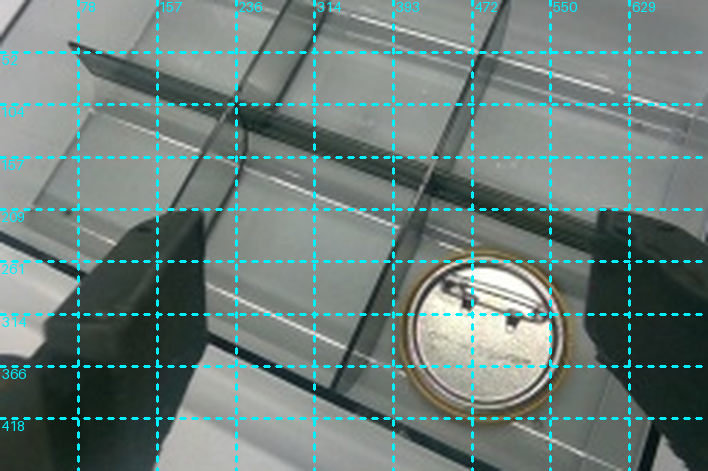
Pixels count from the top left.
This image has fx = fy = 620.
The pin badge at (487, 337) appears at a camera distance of 0.159m.
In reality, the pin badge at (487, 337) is 0.041m wide.
